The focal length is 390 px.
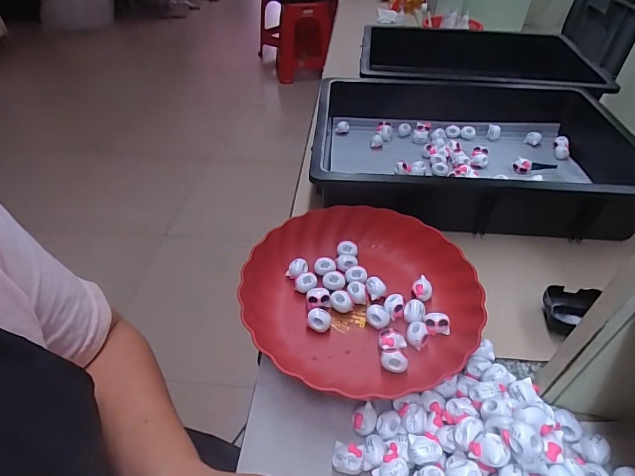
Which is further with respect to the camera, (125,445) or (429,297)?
(429,297)

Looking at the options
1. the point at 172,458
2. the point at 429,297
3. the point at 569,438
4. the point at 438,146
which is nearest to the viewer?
the point at 172,458

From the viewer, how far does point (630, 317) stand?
0.835ft

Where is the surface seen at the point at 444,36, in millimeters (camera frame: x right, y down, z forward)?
(289, -459, 897)

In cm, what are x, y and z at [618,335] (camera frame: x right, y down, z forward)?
(20.5, 6.6, 26.9)

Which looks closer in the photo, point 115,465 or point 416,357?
point 115,465

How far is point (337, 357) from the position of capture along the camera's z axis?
397 millimetres

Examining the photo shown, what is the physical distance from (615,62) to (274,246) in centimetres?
90.4

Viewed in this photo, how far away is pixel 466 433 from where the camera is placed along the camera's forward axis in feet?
0.990

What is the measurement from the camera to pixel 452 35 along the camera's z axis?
90.0 centimetres

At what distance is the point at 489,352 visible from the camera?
1.259ft

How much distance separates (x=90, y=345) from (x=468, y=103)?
0.666 metres

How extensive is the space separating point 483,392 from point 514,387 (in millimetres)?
32

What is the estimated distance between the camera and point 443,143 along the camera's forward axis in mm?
667

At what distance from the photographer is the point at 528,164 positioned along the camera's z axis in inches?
24.27

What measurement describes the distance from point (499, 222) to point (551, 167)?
0.209 meters

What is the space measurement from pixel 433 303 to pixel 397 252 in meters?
0.080

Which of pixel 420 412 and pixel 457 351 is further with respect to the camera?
pixel 457 351

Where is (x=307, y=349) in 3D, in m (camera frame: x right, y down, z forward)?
(-0.010, 0.115, 0.405)

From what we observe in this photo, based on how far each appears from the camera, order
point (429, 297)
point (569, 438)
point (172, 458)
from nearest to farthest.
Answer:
point (172, 458)
point (569, 438)
point (429, 297)

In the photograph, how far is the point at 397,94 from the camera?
69.5 cm

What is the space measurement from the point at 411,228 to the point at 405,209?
4.3cm

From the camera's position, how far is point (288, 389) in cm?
37.5
